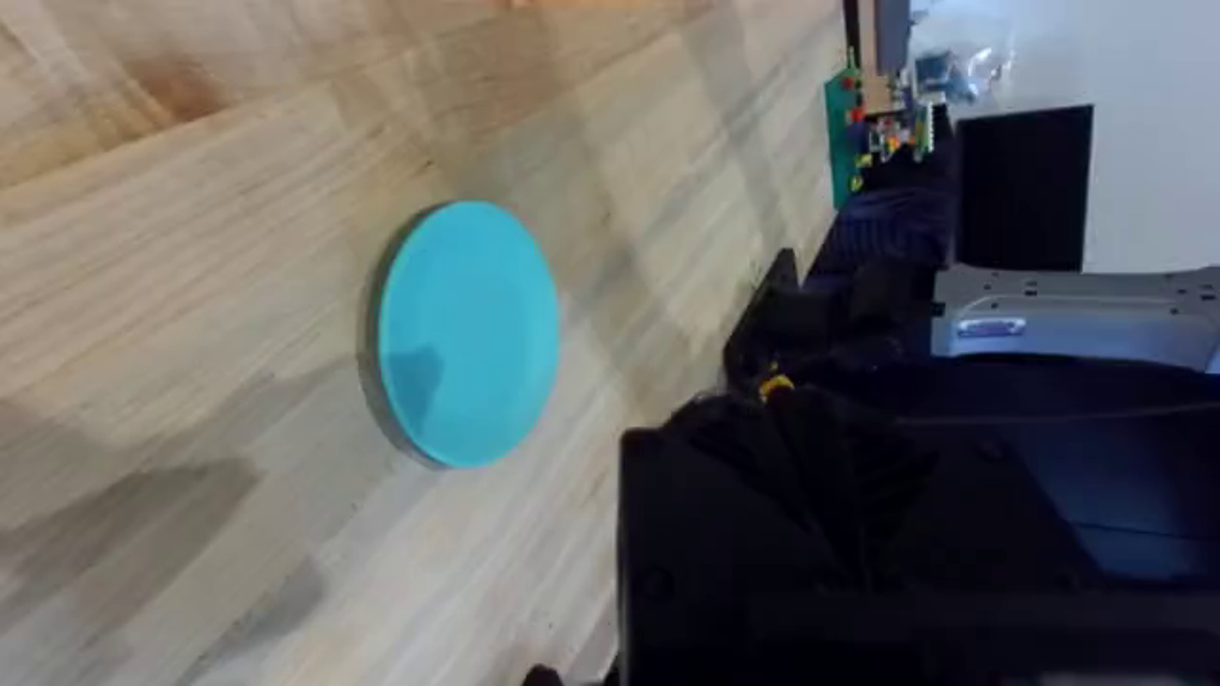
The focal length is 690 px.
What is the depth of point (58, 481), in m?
0.177
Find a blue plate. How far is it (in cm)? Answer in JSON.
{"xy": [467, 317], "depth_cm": 30.1}
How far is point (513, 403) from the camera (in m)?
0.328
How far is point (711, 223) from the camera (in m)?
0.550
